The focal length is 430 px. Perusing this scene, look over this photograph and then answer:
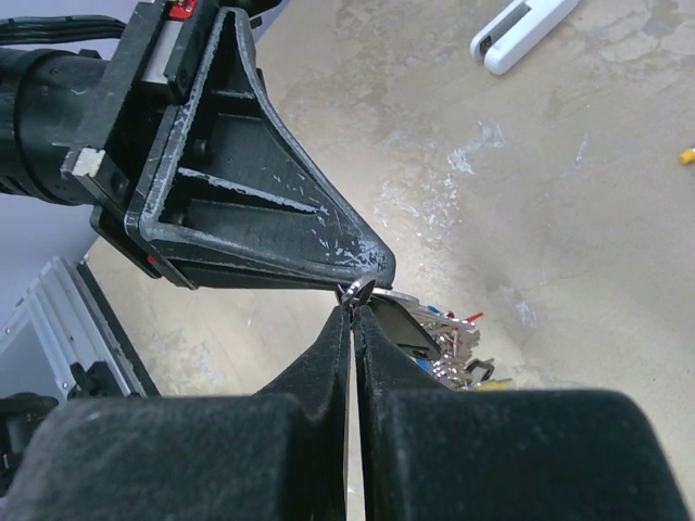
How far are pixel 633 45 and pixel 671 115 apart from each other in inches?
3.08

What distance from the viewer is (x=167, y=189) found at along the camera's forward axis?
0.431 ft

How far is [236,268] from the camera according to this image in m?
0.154

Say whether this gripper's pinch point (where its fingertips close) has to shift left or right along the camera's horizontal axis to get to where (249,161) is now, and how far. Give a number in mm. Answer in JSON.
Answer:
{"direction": "left", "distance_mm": 37}

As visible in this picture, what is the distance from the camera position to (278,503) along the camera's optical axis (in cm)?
3.3

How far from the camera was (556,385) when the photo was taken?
0.341 m

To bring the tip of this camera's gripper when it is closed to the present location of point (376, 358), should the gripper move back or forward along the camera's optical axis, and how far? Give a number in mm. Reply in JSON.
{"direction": "back", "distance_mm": 57}

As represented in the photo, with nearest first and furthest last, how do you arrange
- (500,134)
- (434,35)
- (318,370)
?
(318,370), (500,134), (434,35)

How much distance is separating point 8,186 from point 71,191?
24mm

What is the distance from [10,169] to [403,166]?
1.132 feet

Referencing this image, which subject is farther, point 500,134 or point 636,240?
point 500,134

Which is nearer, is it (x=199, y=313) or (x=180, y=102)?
(x=180, y=102)

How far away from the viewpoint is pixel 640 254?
339mm

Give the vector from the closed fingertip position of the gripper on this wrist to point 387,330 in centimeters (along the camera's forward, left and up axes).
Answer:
(1.9, -1.4, -1.0)

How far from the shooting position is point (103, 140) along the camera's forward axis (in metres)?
0.120

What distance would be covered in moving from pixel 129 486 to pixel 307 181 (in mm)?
132

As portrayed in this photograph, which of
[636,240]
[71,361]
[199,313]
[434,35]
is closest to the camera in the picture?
[636,240]

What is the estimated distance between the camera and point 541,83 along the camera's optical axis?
0.404 m

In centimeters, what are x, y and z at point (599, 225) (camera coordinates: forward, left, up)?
(35.5, -20.6, 3.4)

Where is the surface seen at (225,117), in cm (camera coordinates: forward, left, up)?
(16.0, 4.9, 5.6)

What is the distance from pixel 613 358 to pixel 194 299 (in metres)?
0.434

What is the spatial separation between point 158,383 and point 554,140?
502mm

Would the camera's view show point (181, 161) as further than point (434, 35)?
No

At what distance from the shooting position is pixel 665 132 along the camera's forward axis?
1.156ft

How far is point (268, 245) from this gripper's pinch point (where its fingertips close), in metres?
0.036

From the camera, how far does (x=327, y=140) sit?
0.487 m

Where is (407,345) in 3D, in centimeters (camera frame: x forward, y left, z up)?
(18.0, -2.2, -3.4)
